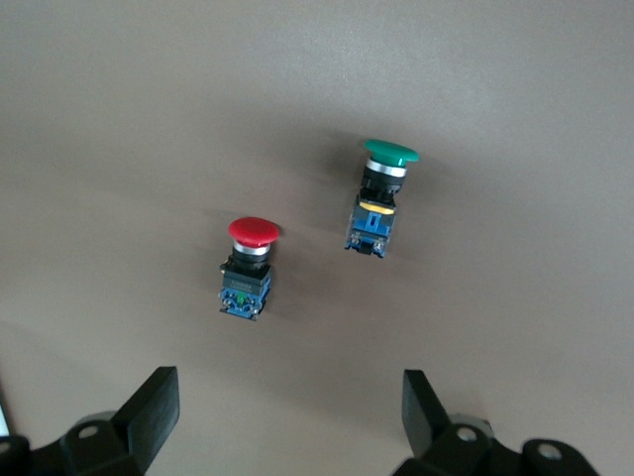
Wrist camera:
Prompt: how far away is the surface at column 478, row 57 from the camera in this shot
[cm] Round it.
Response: 26 cm, roughly.

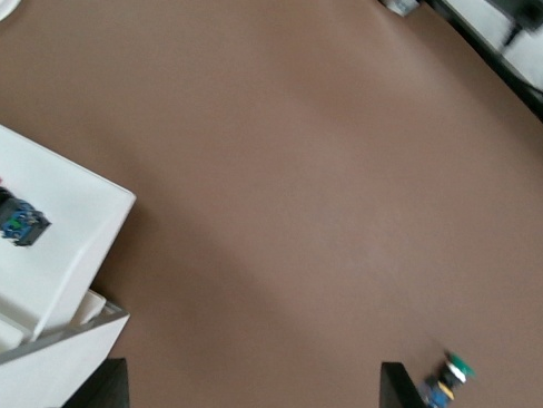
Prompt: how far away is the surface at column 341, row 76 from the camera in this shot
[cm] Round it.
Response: 60 cm, roughly.

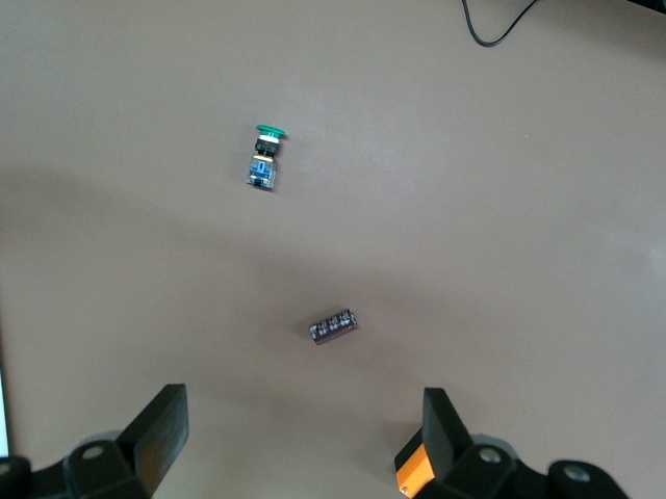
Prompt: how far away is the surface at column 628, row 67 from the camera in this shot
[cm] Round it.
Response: 52 cm, roughly.

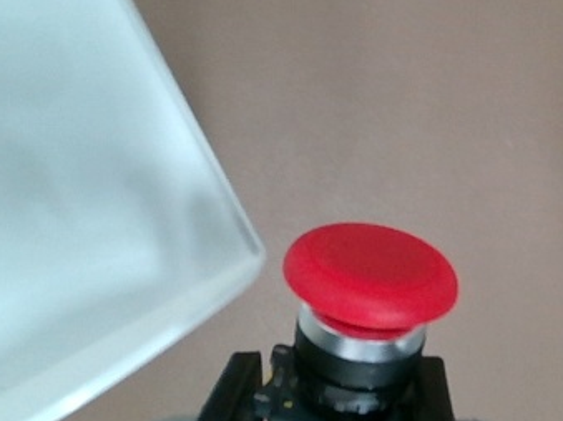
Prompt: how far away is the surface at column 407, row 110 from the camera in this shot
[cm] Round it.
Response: 42 cm, roughly.

